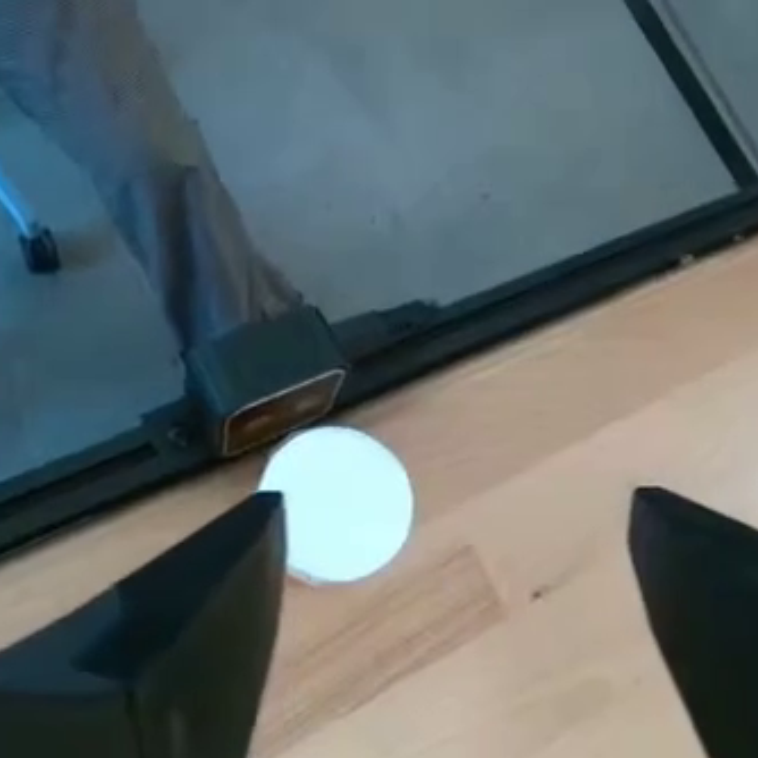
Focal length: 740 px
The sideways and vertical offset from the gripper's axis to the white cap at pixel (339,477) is 2.8 cm left and 4.3 cm down.
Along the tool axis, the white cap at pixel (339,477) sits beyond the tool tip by 10.4 cm.
